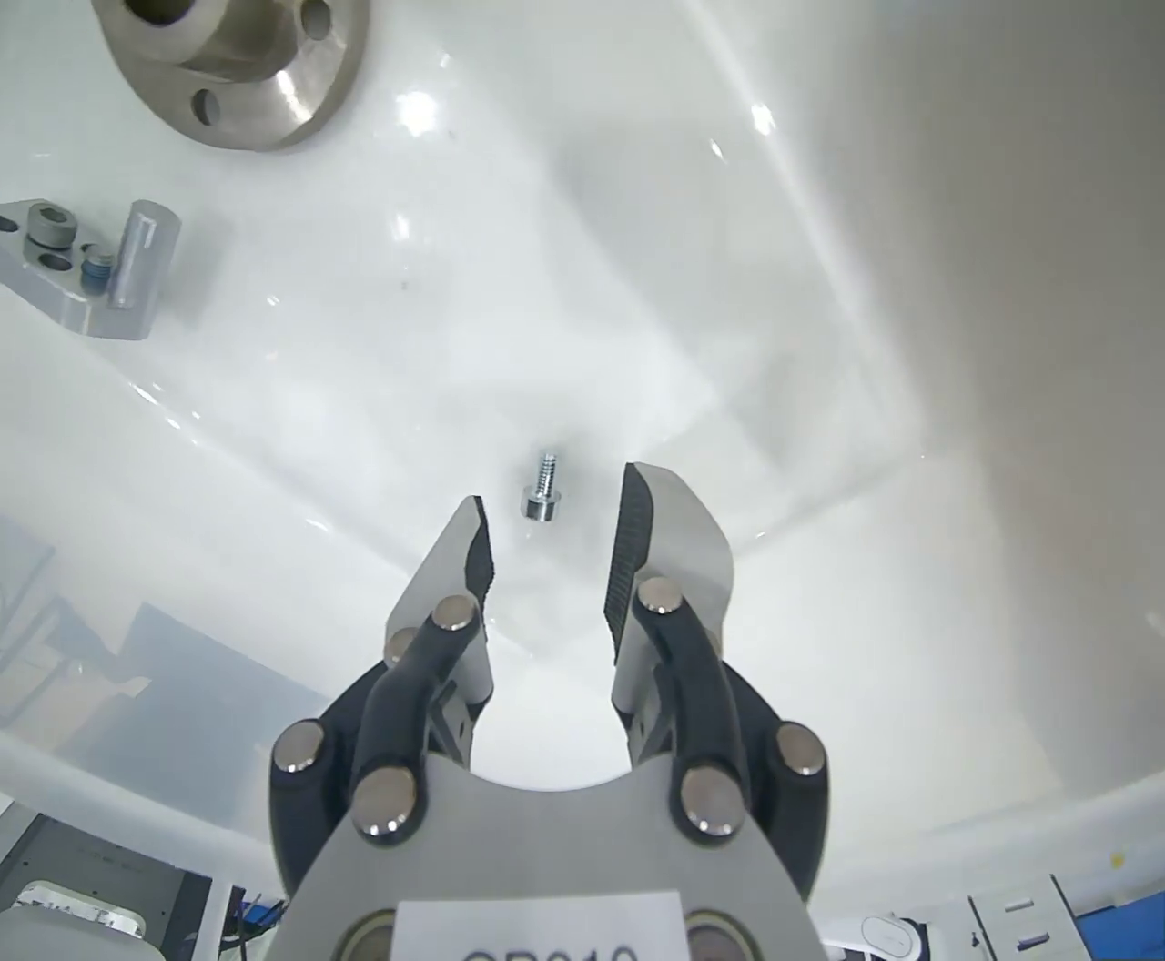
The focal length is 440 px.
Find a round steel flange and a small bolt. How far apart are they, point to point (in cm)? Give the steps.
Round steel flange: at (238, 64), depth ≈ 8.7 cm
Small bolt: at (543, 496), depth ≈ 15.3 cm
Offset across the image ≈ 12.0 cm
Depth offset = 15.3 − 8.7 = 6.6 cm
Total distance = √(offset across the image² + depth offset²) = √(12.0² + 6.6²) = 13.7 cm
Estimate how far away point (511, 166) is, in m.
0.10
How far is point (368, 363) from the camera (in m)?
0.13
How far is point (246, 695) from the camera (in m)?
0.25
